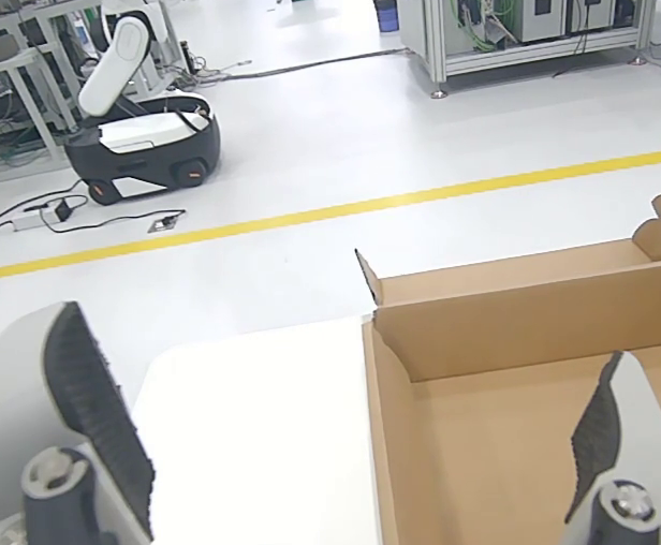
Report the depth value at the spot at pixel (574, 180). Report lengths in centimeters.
196.9 centimeters
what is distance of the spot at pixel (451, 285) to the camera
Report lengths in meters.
0.599 meters
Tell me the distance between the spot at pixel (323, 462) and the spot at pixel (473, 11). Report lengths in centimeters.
298.8 centimeters
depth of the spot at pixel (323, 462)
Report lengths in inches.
14.5 inches
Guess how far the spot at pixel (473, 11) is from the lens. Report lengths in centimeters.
282.4 centimeters
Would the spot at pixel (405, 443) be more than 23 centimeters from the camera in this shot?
yes
